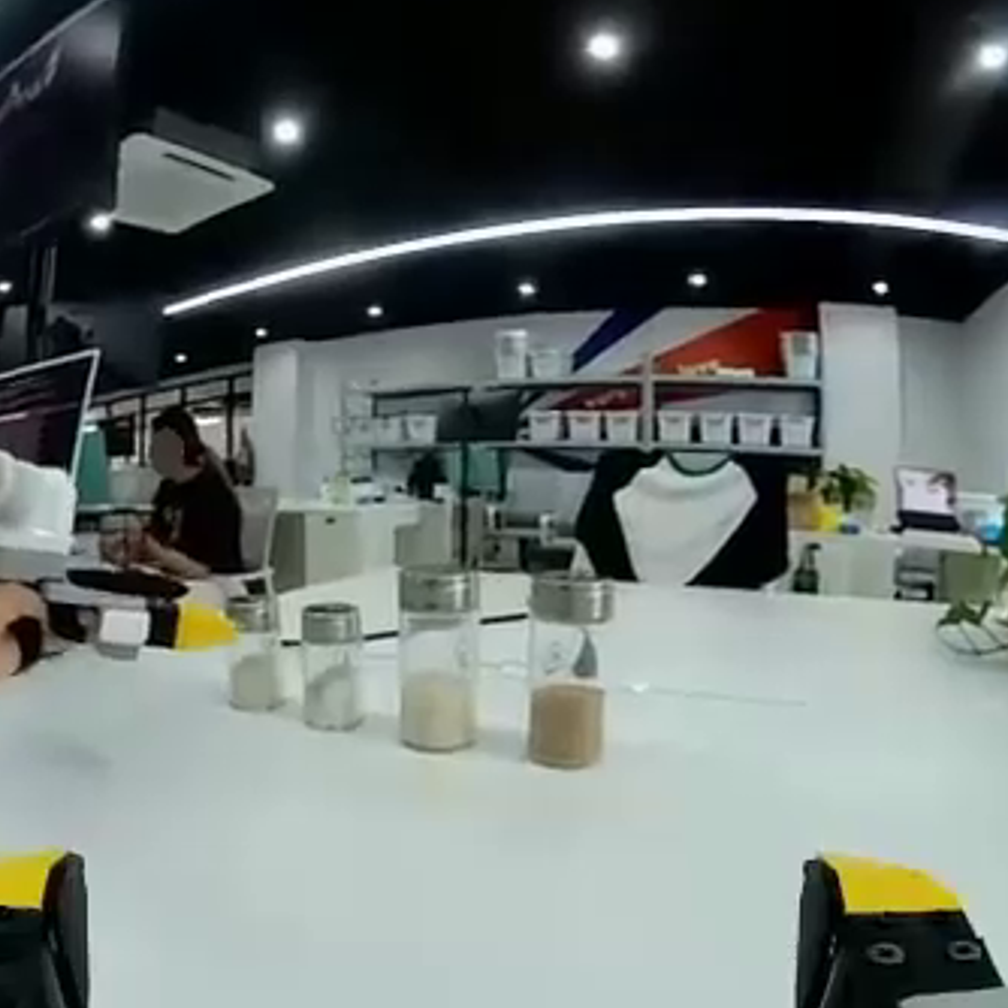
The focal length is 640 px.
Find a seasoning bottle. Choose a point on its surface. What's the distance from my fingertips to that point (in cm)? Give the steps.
Where the fingertips would meet: at (494, 838), depth ≈ 12.8 cm
Seasoning bottle: at (433, 593), depth ≈ 41.4 cm
Forward = object depth - fingertip depth = 41.4 - 12.8 = 28.6 cm
Right of the fingertips ≈ -1.7 cm
Down from the fingertips ≈ -4.6 cm
Straight-line distance = √(forward² + right² + down²) = √(28.6² + (-1.7)² + (-4.6)²) = 29.0 cm
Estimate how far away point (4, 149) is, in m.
0.564
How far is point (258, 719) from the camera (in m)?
0.481
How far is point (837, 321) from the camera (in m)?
4.073
